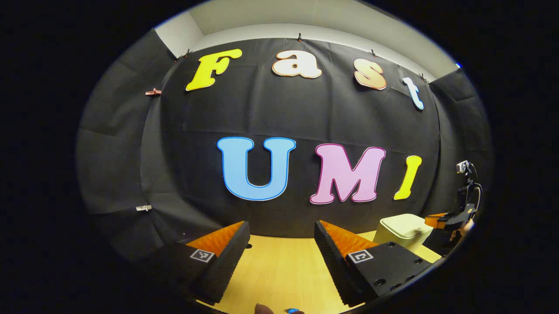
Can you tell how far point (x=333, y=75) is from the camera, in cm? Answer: About 53.2 cm
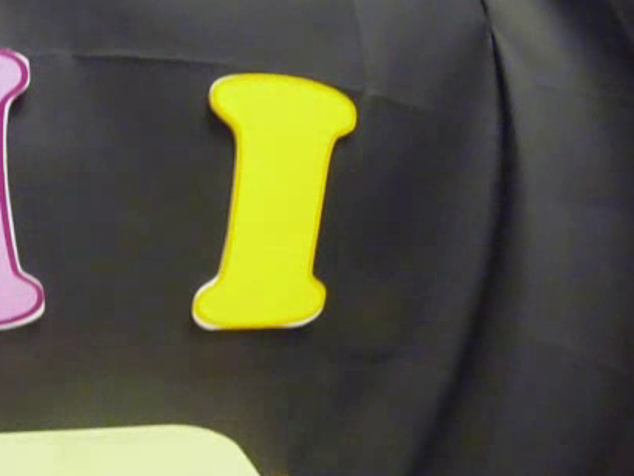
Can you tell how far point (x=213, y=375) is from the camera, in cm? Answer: About 49.7 cm
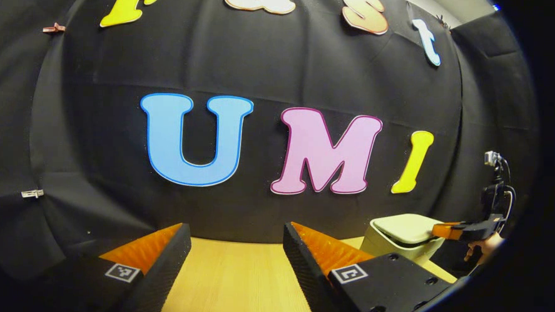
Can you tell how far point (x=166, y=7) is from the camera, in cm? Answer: About 39.3 cm
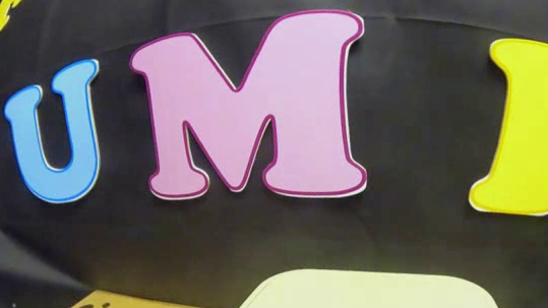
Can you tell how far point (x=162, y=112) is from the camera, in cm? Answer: About 49.1 cm
